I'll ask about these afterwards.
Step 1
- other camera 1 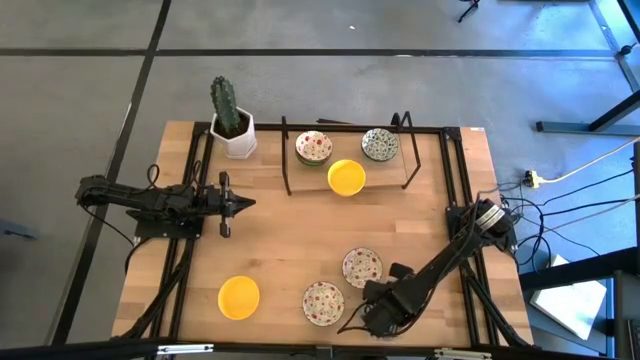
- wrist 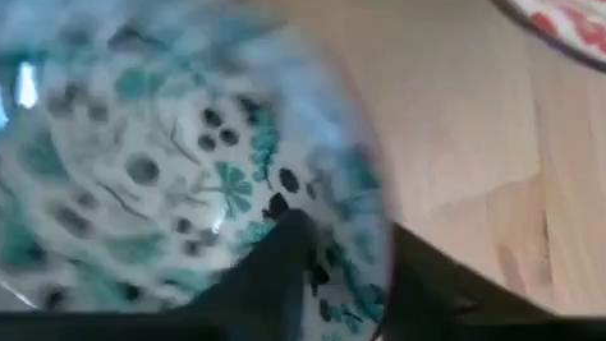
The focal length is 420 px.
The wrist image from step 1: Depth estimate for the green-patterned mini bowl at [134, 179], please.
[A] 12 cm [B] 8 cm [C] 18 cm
[A] 12 cm
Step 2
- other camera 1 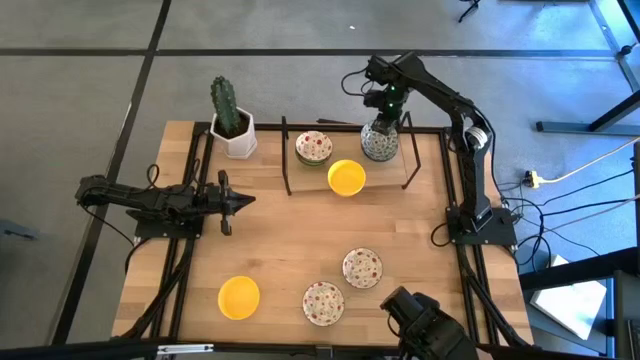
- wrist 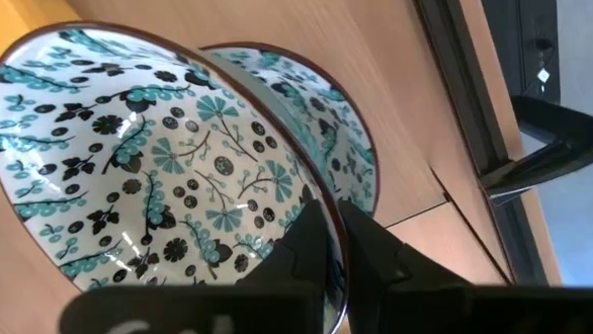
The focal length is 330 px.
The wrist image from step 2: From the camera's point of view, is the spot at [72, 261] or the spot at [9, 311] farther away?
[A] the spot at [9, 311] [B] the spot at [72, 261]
[A] the spot at [9, 311]
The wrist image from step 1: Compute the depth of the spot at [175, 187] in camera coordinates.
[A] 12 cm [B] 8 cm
[A] 12 cm
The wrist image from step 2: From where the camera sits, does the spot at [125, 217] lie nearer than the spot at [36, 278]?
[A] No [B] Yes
[B] Yes
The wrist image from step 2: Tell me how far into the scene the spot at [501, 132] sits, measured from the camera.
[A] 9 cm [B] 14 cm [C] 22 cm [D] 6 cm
[C] 22 cm
